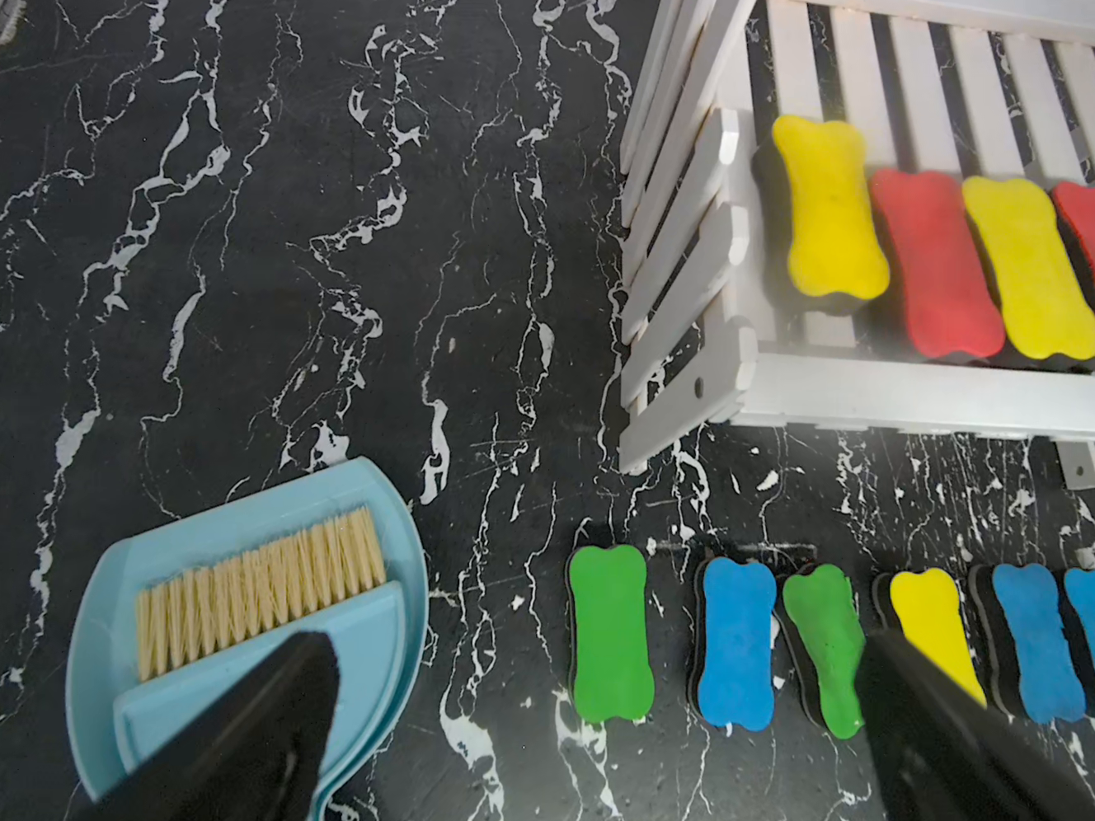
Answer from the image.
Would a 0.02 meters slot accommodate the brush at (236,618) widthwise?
no
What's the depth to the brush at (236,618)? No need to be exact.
0.25 meters
